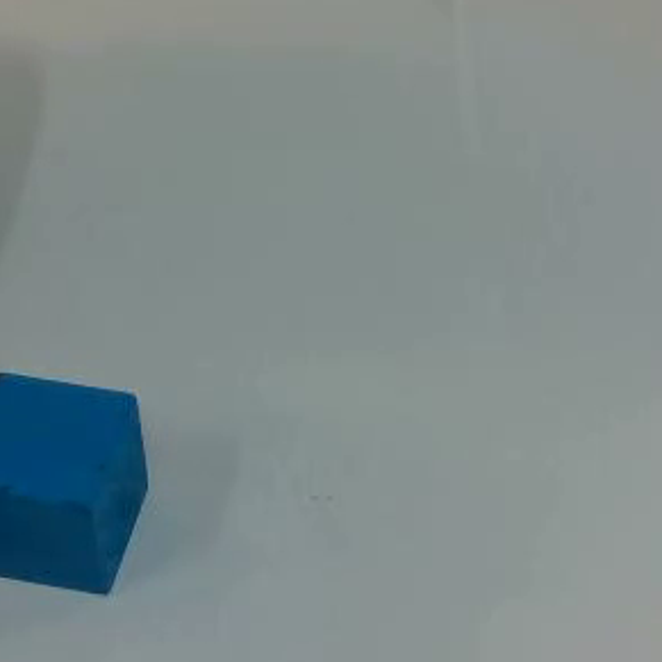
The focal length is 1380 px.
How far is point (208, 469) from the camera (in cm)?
50.2
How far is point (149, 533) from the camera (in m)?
0.48
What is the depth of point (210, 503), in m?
0.49
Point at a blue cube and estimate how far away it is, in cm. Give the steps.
Location: (44, 483)
Endpoints: (28, 580), (63, 381)
Apparent span = sqrt((63 - 28)^2 + (580 - 381)^2) = 202 px
True span ≈ 6.8 cm
Distance = focal length * true span / apparent span = 1380 * 6.8 / 202 = 46.5 cm
